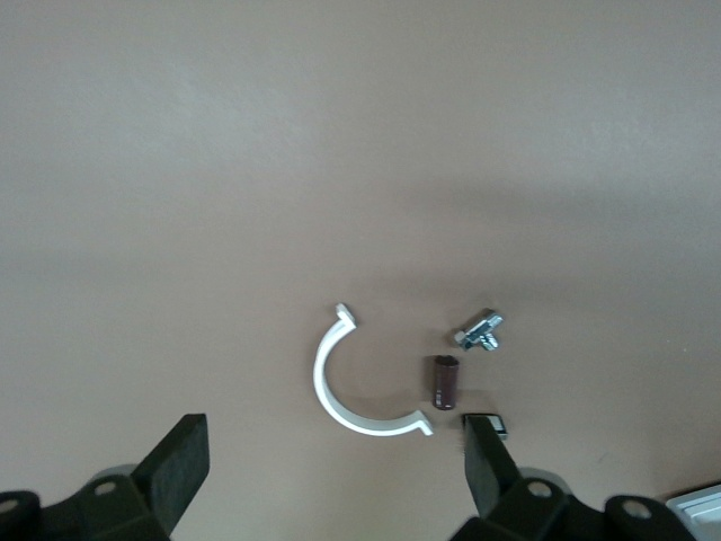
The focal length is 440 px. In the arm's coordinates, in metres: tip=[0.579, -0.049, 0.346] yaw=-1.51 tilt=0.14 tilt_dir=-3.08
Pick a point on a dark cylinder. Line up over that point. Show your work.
Dark cylinder: at (446, 365)
Spot straight below the gripper: (355, 258)
Error right in the picture ≈ 0.107 m
Error up in the picture ≈ -0.129 m
Picture right, in the arm's axes = (cos(yaw), sin(yaw)) = (cos(-1.51), sin(-1.51)) = (0.061, -0.998)
Picture up, in the arm's axes = (-sin(yaw), cos(yaw)) = (0.998, 0.061)
Move = error right × picture right + error up × picture up = 0.107 × (0.061, -0.998) + (-0.129) × (0.998, 0.061) = (-0.122, -0.115) m
New position = tip + move = (0.579, -0.049) + (-0.122, -0.115) = (0.457, -0.164) m
Length of the move = √((-0.122)² + (-0.115)²) = 0.168 m
Lined up before the move (within 0.02 m)? 0.168 ≥ 0.02, so no
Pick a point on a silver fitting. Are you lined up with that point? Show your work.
Silver fitting: at (479, 335)
Spot straight below the gripper: (355, 258)
Error right in the picture ≈ 0.146 m
Error up in the picture ≈ -0.091 m
Picture right, in the arm's axes = (cos(yaw), sin(yaw)) = (cos(-1.51), sin(-1.51)) = (0.061, -0.998)
Picture up, in the arm's axes = (-sin(yaw), cos(yaw)) = (0.998, 0.061)
Move = error right × picture right + error up × picture up = 0.146 × (0.061, -0.998) + (-0.091) × (0.998, 0.061) = (-0.082, -0.151) m
New position = tip + move = (0.579, -0.049) + (-0.082, -0.151) = (0.497, -0.200) m
Length of the move = √((-0.082)² + (-0.151)²) = 0.172 m
Lined up (within 0.02 m)? 0.172 ≥ 0.02, so no
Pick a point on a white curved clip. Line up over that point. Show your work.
White curved clip: at (364, 425)
Spot straight below the gripper: (355, 258)
Error right in the picture ≈ 0.008 m
Error up in the picture ≈ -0.214 m
Picture right, in the arm's axes = (cos(yaw), sin(yaw)) = (cos(-1.51), sin(-1.51)) = (0.061, -0.998)
Picture up, in the arm's axes = (-sin(yaw), cos(yaw)) = (0.998, 0.061)
Move = error right × picture right + error up × picture up = 0.008 × (0.061, -0.998) + (-0.214) × (0.998, 0.061) = (-0.213, -0.021) m
New position = tip + move = (0.579, -0.049) + (-0.213, -0.021) = (0.366, -0.070) m
Length of the move = √((-0.213)² + (-0.021)²) = 0.214 m
Lined up before the move (within 0.02 m)? 0.214 ≥ 0.02, so no
